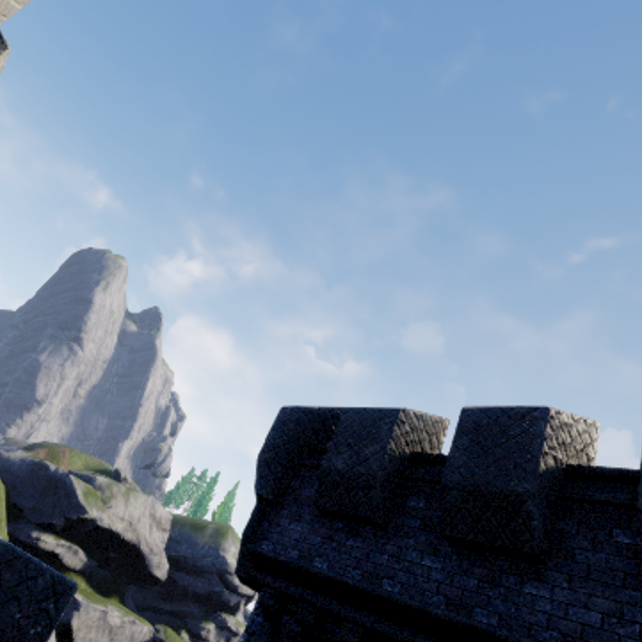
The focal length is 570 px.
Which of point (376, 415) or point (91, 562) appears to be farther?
point (91, 562)

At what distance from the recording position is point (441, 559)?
28.1ft

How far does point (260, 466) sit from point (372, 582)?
3439mm

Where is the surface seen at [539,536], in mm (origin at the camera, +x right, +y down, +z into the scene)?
(2488, 2406, 7566)

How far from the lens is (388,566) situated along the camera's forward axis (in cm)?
907

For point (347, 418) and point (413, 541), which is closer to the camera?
point (413, 541)

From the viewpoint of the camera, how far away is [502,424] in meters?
8.50

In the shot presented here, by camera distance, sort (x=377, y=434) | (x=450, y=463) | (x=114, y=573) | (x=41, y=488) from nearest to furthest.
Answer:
(x=450, y=463)
(x=377, y=434)
(x=41, y=488)
(x=114, y=573)

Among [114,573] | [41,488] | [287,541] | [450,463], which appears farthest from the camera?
[114,573]

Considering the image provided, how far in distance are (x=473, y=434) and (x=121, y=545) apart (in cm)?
7871

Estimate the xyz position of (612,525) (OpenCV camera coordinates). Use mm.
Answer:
(3224, 2195, 7375)

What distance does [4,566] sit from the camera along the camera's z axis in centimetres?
610

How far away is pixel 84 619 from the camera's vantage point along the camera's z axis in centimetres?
6954

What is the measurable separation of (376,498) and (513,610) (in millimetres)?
2424

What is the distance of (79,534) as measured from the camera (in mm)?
72294

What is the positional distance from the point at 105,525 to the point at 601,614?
76.1 metres

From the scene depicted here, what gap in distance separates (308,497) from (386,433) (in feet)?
7.31

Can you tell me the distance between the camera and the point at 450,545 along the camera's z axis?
8602mm

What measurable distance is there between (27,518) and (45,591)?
7226cm

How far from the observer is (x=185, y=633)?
86144 mm

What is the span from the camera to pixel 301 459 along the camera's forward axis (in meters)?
11.8

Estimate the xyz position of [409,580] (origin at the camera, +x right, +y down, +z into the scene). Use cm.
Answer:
(112, 342, 871)

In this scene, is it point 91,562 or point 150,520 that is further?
point 150,520
